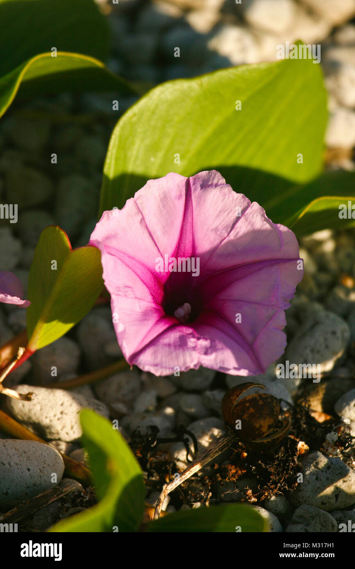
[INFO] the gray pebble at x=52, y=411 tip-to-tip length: 3 cm.
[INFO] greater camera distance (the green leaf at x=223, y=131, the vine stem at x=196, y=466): The green leaf.
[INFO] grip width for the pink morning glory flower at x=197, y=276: 5 cm.
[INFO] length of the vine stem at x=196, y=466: 3 cm.
